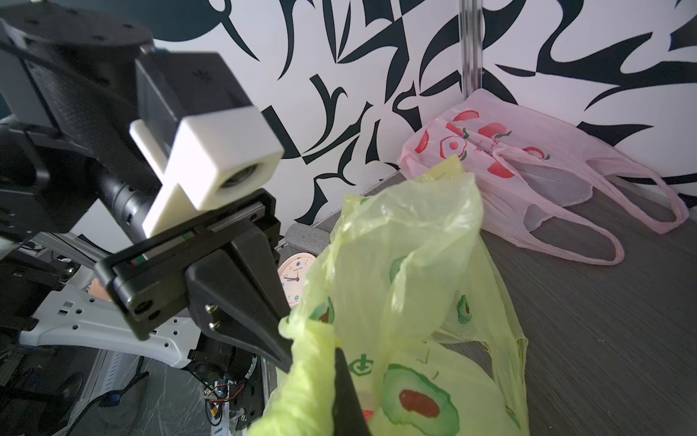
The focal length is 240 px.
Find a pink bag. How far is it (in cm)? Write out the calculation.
Pixel: (538, 164)
Edges: (514, 244), (573, 126)
Size in the image = √((573 - 514)² + (244 - 126)²) = 132 px
Real size ≈ 24.1 cm
Distance from the camera = focal length × real size / size in the image = 240 × 24.1 / 132 = 43.8 cm
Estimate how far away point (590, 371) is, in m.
0.30
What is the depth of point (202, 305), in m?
0.13
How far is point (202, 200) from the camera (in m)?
0.09
